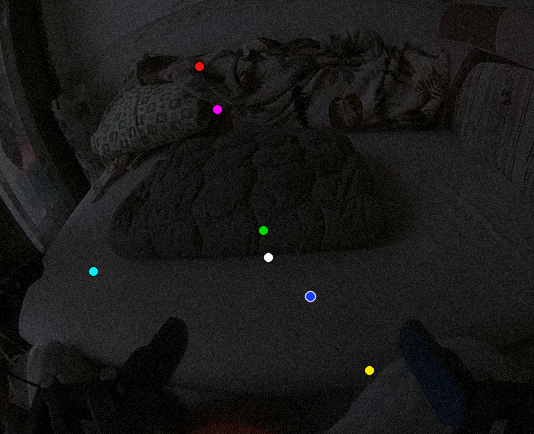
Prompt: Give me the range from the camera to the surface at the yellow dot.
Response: 261 mm

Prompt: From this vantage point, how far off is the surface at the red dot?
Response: 831 mm

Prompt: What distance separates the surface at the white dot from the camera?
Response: 432 mm

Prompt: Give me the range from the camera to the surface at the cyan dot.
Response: 510 mm

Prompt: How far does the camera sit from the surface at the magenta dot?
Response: 880 mm

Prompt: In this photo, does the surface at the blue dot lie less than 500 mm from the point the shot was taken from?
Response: yes

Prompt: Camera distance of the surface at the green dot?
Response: 394 mm

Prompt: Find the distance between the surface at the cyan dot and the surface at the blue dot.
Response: 511 mm

